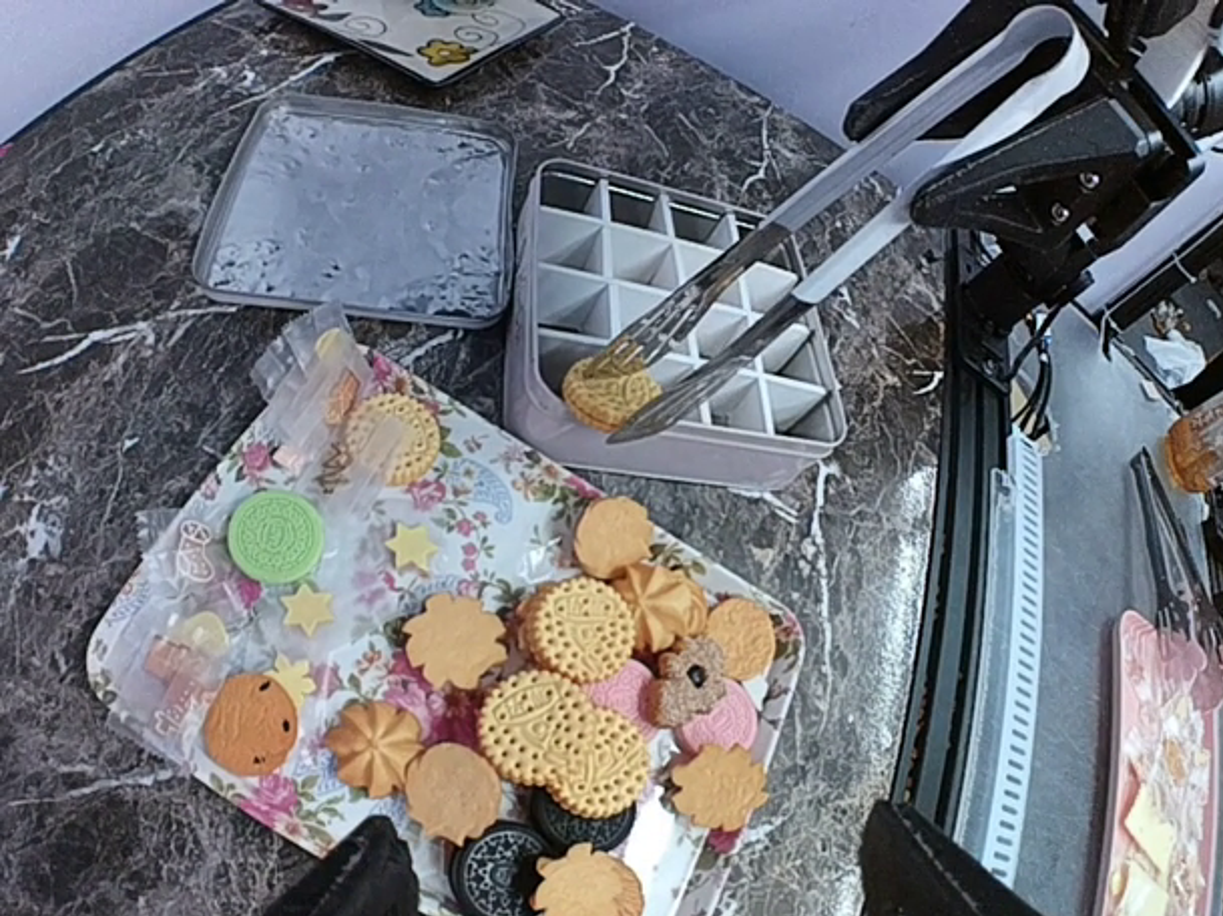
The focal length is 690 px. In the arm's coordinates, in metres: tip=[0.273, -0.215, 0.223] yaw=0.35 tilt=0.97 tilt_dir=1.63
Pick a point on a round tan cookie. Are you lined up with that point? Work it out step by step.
Round tan cookie: at (577, 633)
Spot straight below the gripper: (458, 832)
Error right in the picture ≈ 0.047 m
Error up in the picture ≈ 0.087 m
Picture right, in the arm's axes = (cos(yaw), sin(yaw)) = (cos(0.35), sin(0.35)) = (0.939, 0.343)
Picture up, in the arm's axes = (-sin(yaw), cos(yaw)) = (-0.343, 0.939)
Move = error right × picture right + error up × picture up = 0.047 × (0.939, 0.343) + 0.087 × (-0.343, 0.939) = (0.014, 0.098) m
Goal = tip + move = (0.273, -0.215) + (0.014, 0.098) = (0.287, -0.117) m
Distance to move = √(0.014² + 0.098²) = 0.099 m
Lined up (within 0.02 m)? 0.099 ≥ 0.02, so no
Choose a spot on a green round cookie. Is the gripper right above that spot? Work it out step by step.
Green round cookie: at (274, 531)
Spot straight below the gripper: (458, 832)
Error right in the picture ≈ -0.091 m
Error up in the picture ≈ 0.118 m
Picture right, in the arm's axes = (cos(yaw), sin(yaw)) = (cos(0.35), sin(0.35)) = (0.939, 0.343)
Picture up, in the arm's axes = (-sin(yaw), cos(yaw)) = (-0.343, 0.939)
Move = error right × picture right + error up × picture up = -0.091 × (0.939, 0.343) + 0.118 × (-0.343, 0.939) = (-0.126, 0.080) m
Goal = tip + move = (0.273, -0.215) + (-0.126, 0.080) = (0.147, -0.135) m
Distance to move = √((-0.126)² + 0.080²) = 0.149 m
Lined up (within 0.02 m)? 0.149 ≥ 0.02, so no
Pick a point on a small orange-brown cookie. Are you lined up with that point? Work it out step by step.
Small orange-brown cookie: at (591, 892)
Spot straight below the gripper: (458, 832)
Error right in the picture ≈ 0.056 m
Error up in the picture ≈ -0.025 m
Picture right, in the arm's axes = (cos(yaw), sin(yaw)) = (cos(0.35), sin(0.35)) = (0.939, 0.343)
Picture up, in the arm's axes = (-sin(yaw), cos(yaw)) = (-0.343, 0.939)
Move = error right × picture right + error up × picture up = 0.056 × (0.939, 0.343) + (-0.025) × (-0.343, 0.939) = (0.061, -0.004) m
Goal = tip + move = (0.273, -0.215) + (0.061, -0.004) = (0.334, -0.219) m
Distance to move = √(0.061² + (-0.004)²) = 0.061 m
Lined up (within 0.02 m)? 0.061 ≥ 0.02, so no
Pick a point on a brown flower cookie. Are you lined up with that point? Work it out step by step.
Brown flower cookie: at (252, 722)
Spot straight below the gripper: (458, 832)
Error right in the picture ≈ -0.087 m
Error up in the picture ≈ 0.035 m
Picture right, in the arm's axes = (cos(yaw), sin(yaw)) = (cos(0.35), sin(0.35)) = (0.939, 0.343)
Picture up, in the arm's axes = (-sin(yaw), cos(yaw)) = (-0.343, 0.939)
Move = error right × picture right + error up × picture up = -0.087 × (0.939, 0.343) + 0.035 × (-0.343, 0.939) = (-0.094, 0.003) m
Goal = tip + move = (0.273, -0.215) + (-0.094, 0.003) = (0.179, -0.212) m
Distance to move = √((-0.094)² + 0.003²) = 0.094 m
Lined up (within 0.02 m)? 0.094 ≥ 0.02, so no
